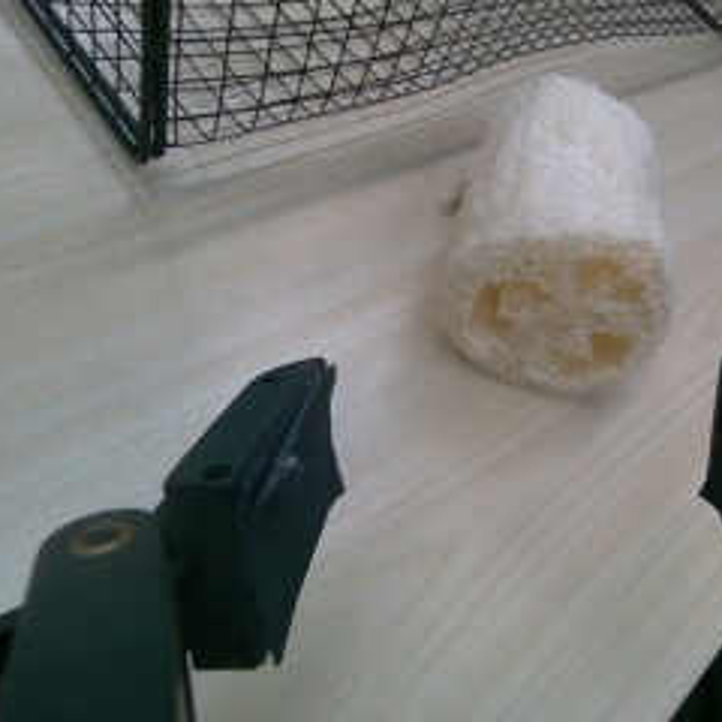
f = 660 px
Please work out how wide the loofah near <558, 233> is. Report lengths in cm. I'd put it at 5.9 cm.
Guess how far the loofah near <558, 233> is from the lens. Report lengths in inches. Close to 6.1 in.
